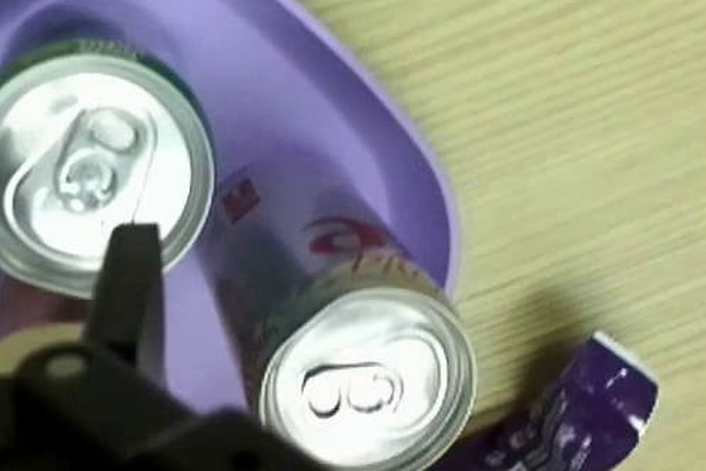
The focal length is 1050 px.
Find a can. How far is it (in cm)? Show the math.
Pixel: (343, 320)
Endpoints: (247, 392), (408, 254)
Size in pixels = √((408 − 247)² + (392 − 254)²) = 212 px
Physical size ≈ 5.3 cm
Distance from the camera = focal length × physical size ÷ size in pixels = 1050 × 5.3 ÷ 212 = 26.2 cm
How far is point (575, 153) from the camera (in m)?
0.363
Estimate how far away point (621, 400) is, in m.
0.359
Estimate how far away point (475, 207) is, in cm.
36.4
